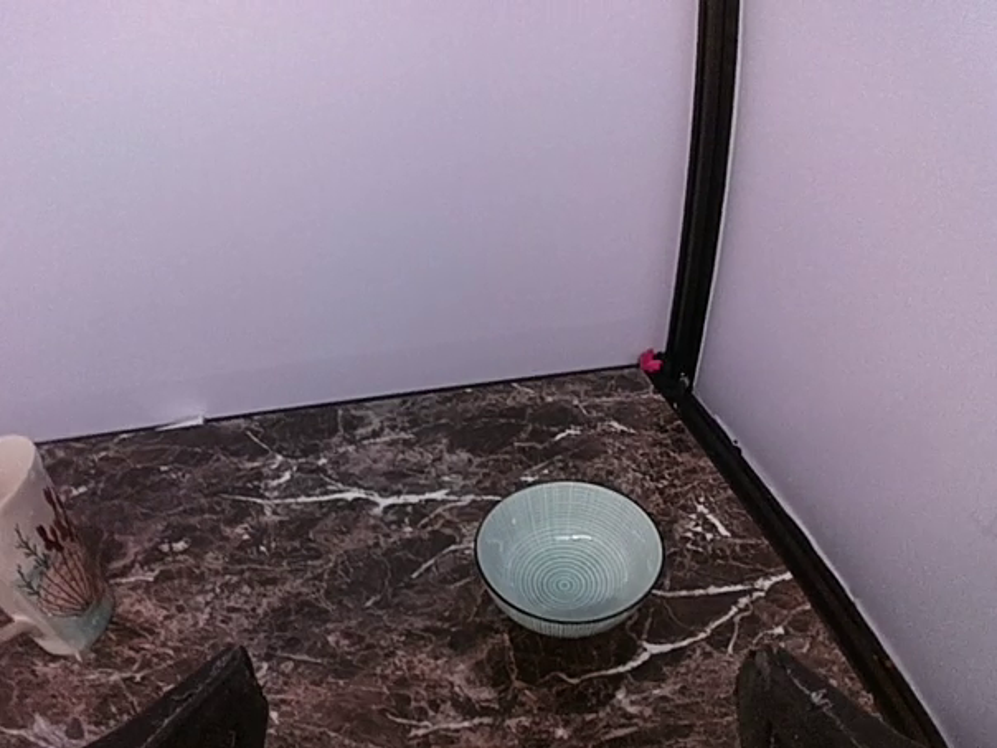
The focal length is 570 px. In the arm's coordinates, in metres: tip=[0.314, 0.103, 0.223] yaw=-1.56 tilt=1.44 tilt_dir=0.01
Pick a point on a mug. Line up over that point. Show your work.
Mug: at (47, 582)
Spot straight below the gripper: below the picture
Offset right in the picture: about -0.290 m
Offset up in the picture: about 0.109 m
Picture right, in the arm's axes = (cos(yaw), sin(yaw)) = (cos(-1.56), sin(-1.56)) = (0.011, -1.000)
Picture up, in the arm's axes = (-sin(yaw), cos(yaw)) = (1.000, 0.011)
Move = offset right * picture right + offset up * picture up = -0.290 * (0.011, -1.000) + 0.109 * (1.000, 0.011) = (0.106, 0.291) m
Goal = tip + move = (0.314, 0.103) + (0.106, 0.291) = (0.420, 0.394) m
Length of the move = sqrt(0.106^2 + 0.291^2) = 0.310 m
Lined up before the move (within 0.02 m)? 0.310 >= 0.02, so no
